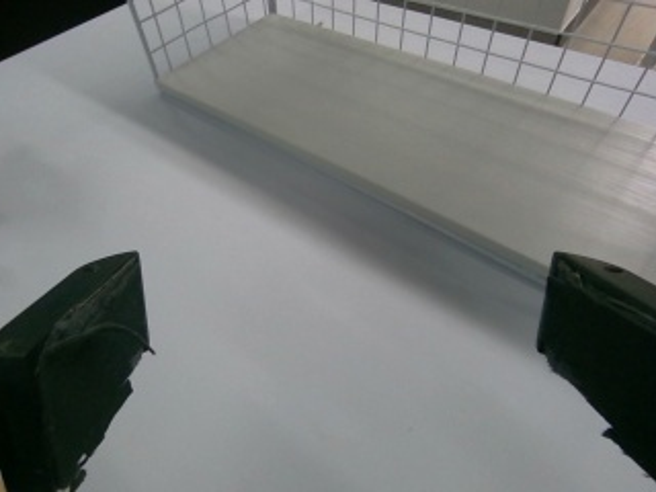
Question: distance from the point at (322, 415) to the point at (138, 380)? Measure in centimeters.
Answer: Approximately 9.8 centimeters.

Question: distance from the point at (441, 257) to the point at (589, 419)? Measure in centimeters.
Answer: Approximately 10.6 centimeters.

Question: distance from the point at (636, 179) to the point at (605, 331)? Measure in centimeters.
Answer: Approximately 25.1 centimeters.

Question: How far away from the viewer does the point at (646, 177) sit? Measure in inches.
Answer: Around 11.0 inches.

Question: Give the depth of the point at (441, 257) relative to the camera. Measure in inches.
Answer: 10.5 inches or so.

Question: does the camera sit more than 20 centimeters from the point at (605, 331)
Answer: no

